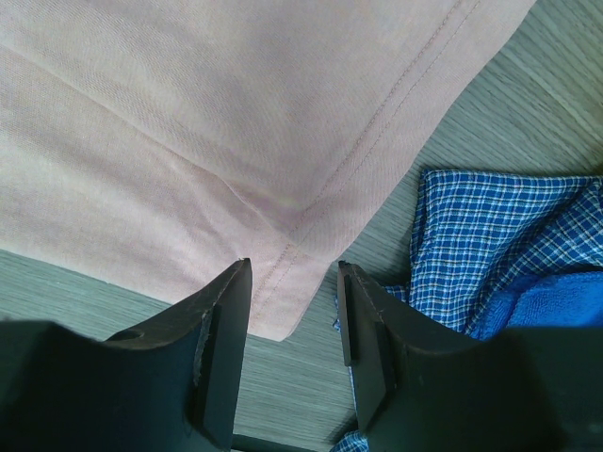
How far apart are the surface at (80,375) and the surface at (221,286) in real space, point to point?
0.068 m.
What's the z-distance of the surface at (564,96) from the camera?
0.178 m.
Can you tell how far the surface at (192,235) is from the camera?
0.179 m.
